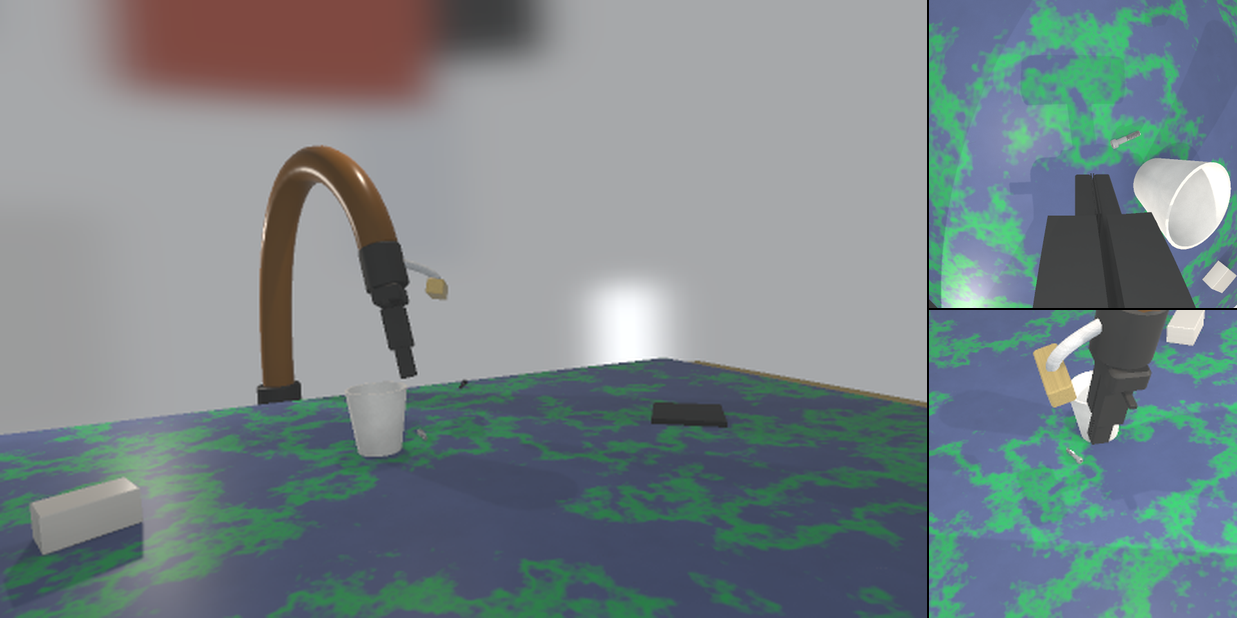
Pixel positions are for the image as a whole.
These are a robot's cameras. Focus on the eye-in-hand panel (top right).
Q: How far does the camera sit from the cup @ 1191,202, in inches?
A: Approx. 7.8 in
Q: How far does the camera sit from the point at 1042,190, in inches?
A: Approx. 8.0 in
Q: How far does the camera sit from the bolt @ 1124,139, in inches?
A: Approx. 8.0 in
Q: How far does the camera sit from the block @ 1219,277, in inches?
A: Approx. 10.9 in
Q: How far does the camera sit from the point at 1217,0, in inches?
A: Approx. 8.3 in
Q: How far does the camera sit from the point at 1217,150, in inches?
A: Approx. 9.8 in
